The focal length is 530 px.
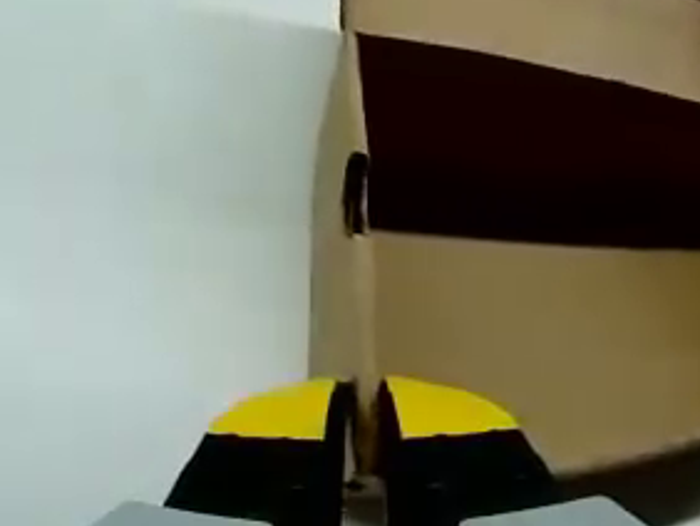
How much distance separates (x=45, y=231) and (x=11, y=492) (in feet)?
0.386

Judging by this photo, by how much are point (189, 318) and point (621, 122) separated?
0.210m

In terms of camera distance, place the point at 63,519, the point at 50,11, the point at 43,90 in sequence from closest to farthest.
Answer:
the point at 63,519
the point at 43,90
the point at 50,11

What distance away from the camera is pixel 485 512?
0.070m

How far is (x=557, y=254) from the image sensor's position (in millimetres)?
244

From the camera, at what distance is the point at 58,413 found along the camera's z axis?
0.176 m

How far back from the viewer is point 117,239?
0.219 metres

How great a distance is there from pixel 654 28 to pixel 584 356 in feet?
0.658

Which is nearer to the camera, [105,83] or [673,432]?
[673,432]

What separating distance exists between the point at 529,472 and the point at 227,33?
1.018ft

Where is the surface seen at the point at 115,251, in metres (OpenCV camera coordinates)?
(-0.103, -0.001, 0.216)

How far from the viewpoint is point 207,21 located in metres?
0.310

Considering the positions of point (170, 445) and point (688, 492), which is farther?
point (688, 492)

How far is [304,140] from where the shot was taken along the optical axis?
0.898ft

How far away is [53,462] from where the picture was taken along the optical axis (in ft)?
0.546

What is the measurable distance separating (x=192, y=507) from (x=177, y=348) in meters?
0.138

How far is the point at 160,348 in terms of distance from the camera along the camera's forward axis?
0.200 metres

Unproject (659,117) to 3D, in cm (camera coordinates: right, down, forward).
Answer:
(14.7, -6.3, 21.2)

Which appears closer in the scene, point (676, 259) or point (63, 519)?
point (63, 519)

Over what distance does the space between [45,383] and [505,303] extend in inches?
7.69

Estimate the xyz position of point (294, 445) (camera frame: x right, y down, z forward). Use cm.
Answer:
(-1.0, 3.3, 9.0)

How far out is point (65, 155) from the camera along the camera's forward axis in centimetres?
23.5

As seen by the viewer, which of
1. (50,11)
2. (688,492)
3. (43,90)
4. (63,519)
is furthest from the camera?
(50,11)
